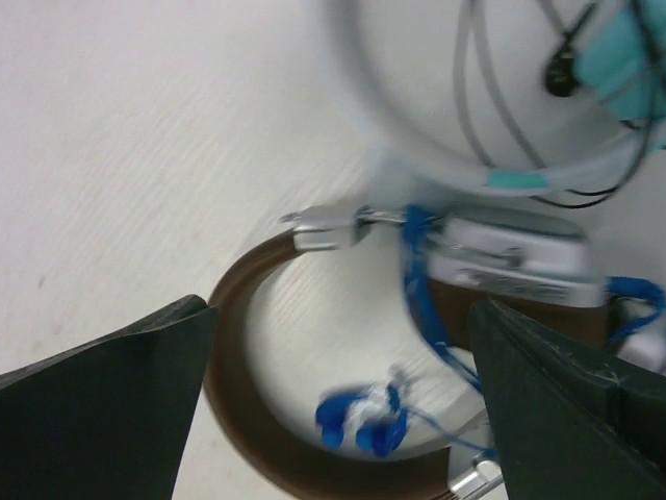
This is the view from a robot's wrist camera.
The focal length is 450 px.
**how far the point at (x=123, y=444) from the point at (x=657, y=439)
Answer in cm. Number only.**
9.2

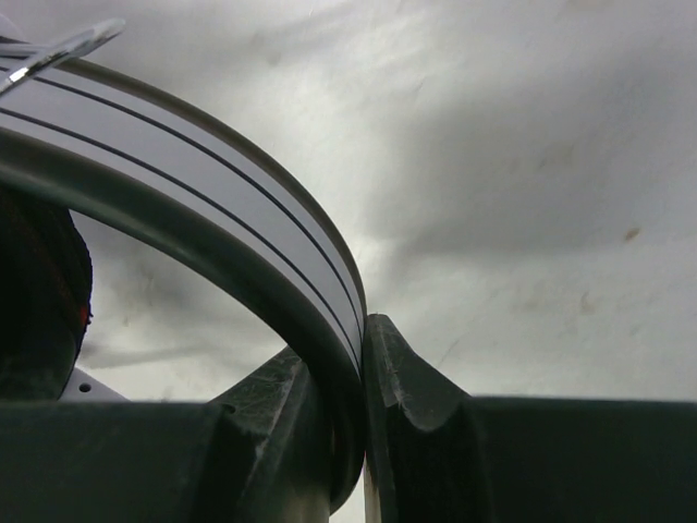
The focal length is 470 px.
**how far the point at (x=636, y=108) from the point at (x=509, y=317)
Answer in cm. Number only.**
8.1

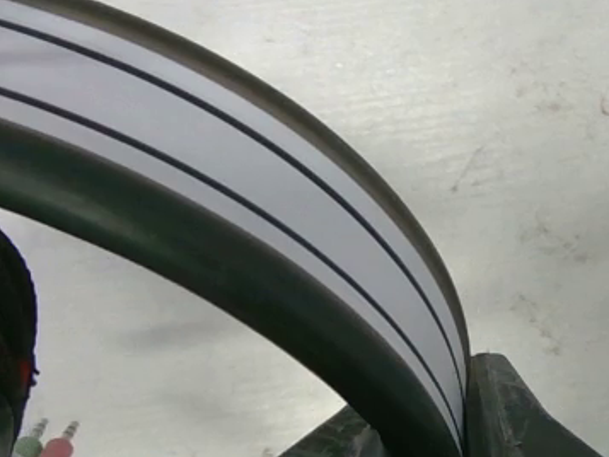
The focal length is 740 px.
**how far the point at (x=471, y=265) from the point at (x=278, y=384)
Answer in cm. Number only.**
9.1

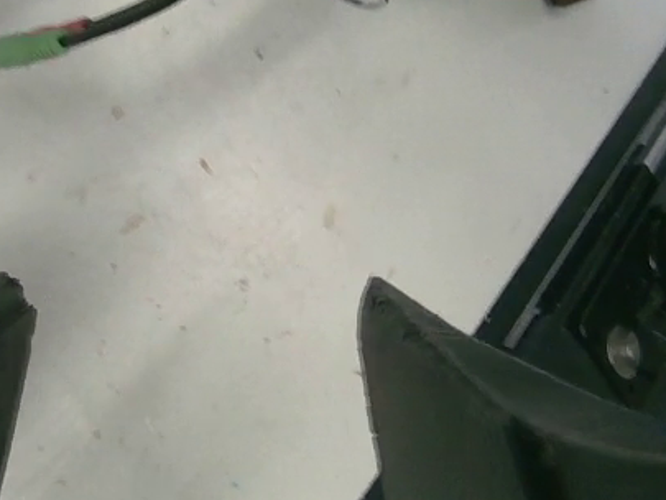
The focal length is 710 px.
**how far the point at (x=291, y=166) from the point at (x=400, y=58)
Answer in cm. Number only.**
9.6

